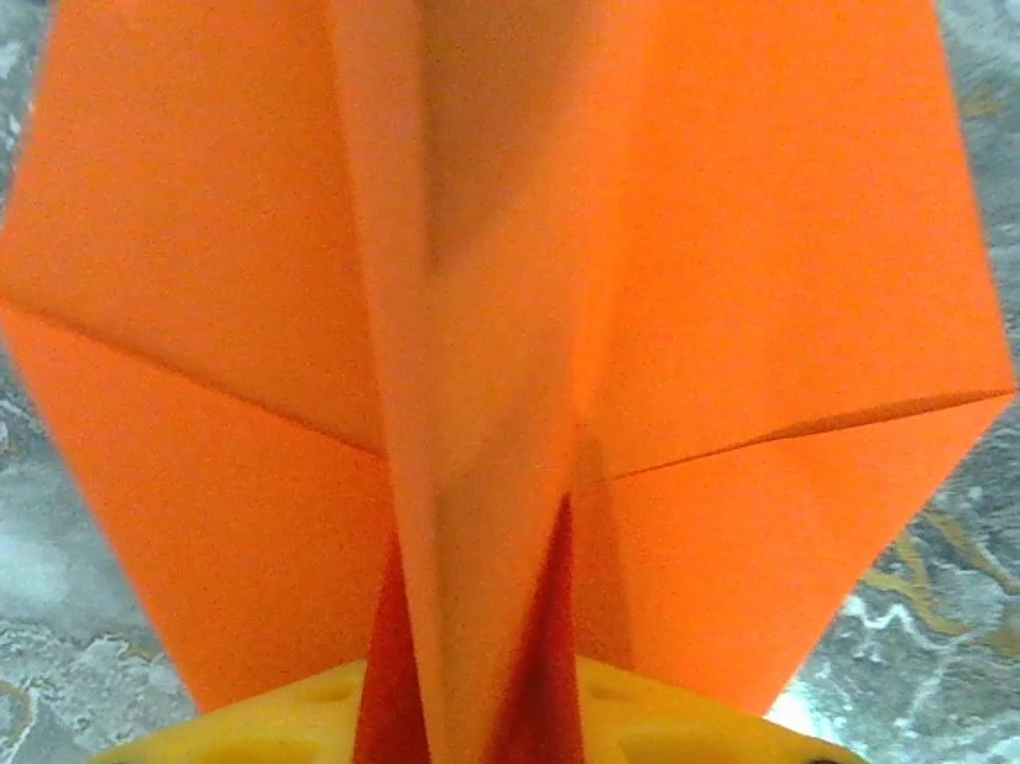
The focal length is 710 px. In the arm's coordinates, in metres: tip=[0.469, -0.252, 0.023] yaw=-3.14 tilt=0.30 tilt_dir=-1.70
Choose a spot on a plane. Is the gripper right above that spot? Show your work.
Plane: pixel (197, 269)
Where the gripper would land: (466, 694)
Offset right in the image ≈ -0.031 m
Offset up in the image ≈ 0.055 m
Image right, in the arm's axes = (cos(yaw), sin(yaw)) = (cos(-3.14), sin(-3.14)) = (-1.000, -0.002)
Image up, in the arm's axes = (-sin(yaw), cos(yaw)) = (0.002, -1.000)
Move = offset right · image right + offset up · image up = -0.031 · (-1.000, -0.002) + 0.055 · (0.002, -1.000) = (0.031, -0.055) m
Goal = tip + move = (0.469, -0.252) + (0.031, -0.055) = (0.500, -0.307) m
Length of the move = √(0.031² + (-0.055)²) = 0.063 m
Lined up (within 0.02 m)? 0.063 ≥ 0.02, so no
